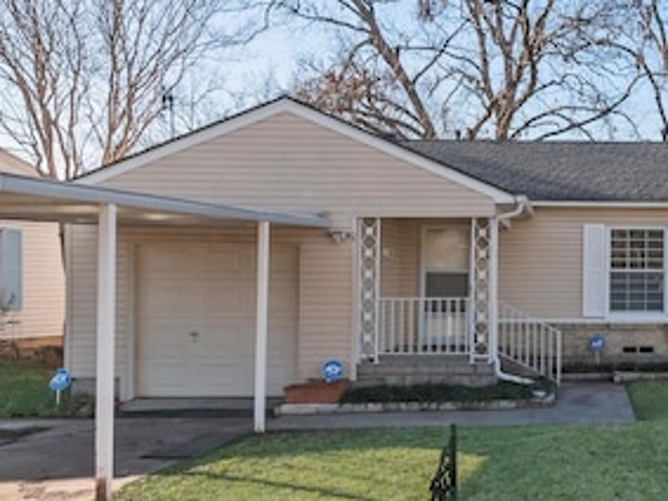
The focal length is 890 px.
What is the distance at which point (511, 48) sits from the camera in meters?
24.0

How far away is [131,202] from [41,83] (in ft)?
37.3

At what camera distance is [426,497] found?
248 inches

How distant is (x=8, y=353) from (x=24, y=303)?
1.23 metres

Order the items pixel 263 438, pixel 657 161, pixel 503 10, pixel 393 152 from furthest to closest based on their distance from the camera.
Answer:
pixel 503 10, pixel 657 161, pixel 393 152, pixel 263 438

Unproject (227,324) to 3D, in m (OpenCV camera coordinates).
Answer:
(-1.41, 0.98, 11.75)

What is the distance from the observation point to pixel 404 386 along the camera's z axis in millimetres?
11033

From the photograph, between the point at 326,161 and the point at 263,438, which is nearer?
the point at 263,438

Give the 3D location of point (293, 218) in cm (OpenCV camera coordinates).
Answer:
(-44, -36, 981)

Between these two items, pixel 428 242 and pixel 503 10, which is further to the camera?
pixel 503 10

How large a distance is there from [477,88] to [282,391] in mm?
15274

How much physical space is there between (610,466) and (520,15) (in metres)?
18.7

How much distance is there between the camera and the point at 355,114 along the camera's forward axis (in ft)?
78.0

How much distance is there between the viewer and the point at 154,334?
38.6ft

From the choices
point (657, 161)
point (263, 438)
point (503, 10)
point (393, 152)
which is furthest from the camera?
point (503, 10)

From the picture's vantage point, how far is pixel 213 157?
1142 centimetres

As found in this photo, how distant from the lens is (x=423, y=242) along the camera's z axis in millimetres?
13056

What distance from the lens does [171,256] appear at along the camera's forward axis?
459 inches

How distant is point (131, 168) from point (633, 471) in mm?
7224

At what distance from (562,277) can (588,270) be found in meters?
0.40

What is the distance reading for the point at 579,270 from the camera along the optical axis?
44.9 ft

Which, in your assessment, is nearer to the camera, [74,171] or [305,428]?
[305,428]

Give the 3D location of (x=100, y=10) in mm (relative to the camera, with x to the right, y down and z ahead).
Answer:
(-4483, -4604, 16930)
